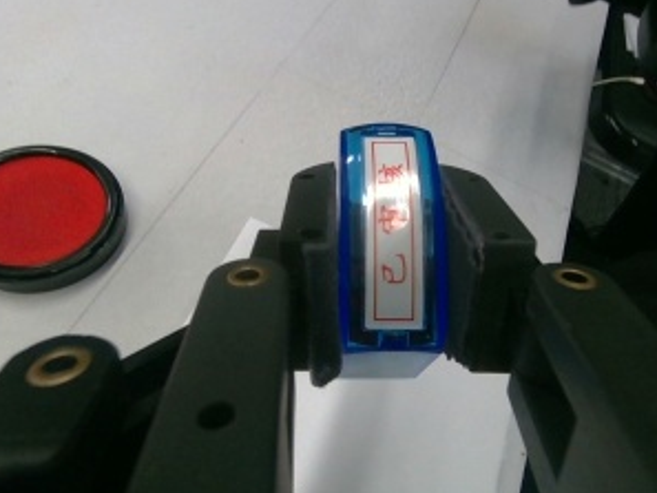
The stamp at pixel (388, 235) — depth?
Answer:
0.090 m
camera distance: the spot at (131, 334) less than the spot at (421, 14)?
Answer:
yes
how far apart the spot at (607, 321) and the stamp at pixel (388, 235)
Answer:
0.040 m
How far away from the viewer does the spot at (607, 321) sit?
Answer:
0.063 m
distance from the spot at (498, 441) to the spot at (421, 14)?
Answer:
0.295 m
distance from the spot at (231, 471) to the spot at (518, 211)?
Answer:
0.265 m
